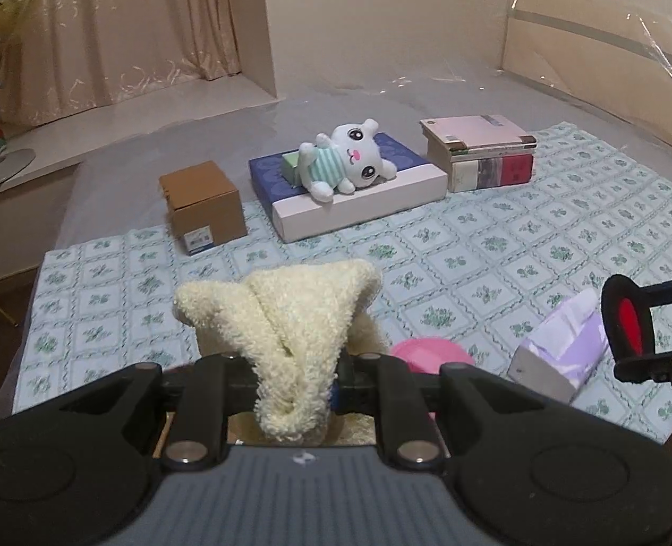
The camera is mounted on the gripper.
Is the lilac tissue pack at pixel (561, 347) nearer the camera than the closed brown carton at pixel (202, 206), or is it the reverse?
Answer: the lilac tissue pack
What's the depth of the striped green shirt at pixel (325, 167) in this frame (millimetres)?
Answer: about 699 mm
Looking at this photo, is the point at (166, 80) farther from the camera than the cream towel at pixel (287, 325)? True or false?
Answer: true
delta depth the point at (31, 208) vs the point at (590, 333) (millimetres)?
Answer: about 781 mm
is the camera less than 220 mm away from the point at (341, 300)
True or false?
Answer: true
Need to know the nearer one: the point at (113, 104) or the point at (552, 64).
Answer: the point at (552, 64)
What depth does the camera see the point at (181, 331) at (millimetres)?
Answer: about 563 mm
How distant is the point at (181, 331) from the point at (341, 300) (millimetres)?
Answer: about 503 mm
